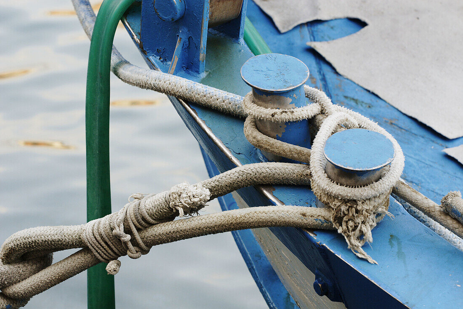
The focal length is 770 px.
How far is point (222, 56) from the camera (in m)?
1.569
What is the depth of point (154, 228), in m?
1.243
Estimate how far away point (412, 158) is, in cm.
173.4
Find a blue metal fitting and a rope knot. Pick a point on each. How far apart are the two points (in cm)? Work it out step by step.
Blue metal fitting: at (279, 94), depth ≈ 117.4 cm
Rope knot: at (187, 198), depth ≈ 118.3 cm
Difference across the image ≈ 21.2 cm
Depth difference = 118.3 - 117.4 = 0.9 cm
Straight-line distance = √(difference across the image² + depth difference²) = √(21.2² + 0.9²) = 21.2 cm
